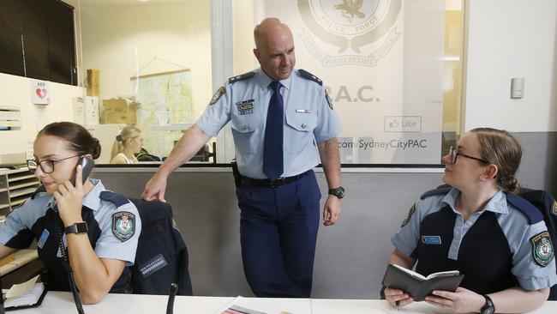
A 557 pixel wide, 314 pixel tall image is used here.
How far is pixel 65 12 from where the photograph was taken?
386cm

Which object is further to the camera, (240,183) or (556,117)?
(556,117)

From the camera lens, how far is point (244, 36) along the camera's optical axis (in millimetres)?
2654

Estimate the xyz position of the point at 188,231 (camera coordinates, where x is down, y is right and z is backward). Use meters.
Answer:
(0.55, -0.67, -2.73)

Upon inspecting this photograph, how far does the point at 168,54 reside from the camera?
9.20ft

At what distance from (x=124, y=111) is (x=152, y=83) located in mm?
319

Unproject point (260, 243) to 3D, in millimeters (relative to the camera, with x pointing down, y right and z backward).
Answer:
(459, -94, -1965)

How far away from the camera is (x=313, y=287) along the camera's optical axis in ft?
8.91

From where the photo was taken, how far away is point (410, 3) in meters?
2.58

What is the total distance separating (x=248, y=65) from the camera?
266 cm

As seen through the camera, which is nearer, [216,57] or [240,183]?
[240,183]

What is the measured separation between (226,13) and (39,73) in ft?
9.23

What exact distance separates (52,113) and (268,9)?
87.6 inches

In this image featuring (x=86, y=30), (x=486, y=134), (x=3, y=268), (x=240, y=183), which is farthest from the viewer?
(x=86, y=30)

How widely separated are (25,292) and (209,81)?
189cm

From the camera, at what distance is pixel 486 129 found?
1.32 metres

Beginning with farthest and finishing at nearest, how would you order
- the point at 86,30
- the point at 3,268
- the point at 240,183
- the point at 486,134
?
the point at 86,30 > the point at 3,268 > the point at 240,183 > the point at 486,134

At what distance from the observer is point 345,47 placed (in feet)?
8.63

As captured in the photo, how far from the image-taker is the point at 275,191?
1929 mm

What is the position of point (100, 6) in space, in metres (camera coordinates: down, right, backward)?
(-1.17, -1.38, -2.87)

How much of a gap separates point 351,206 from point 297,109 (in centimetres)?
96

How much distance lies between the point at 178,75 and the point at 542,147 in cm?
266

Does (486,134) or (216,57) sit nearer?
(486,134)
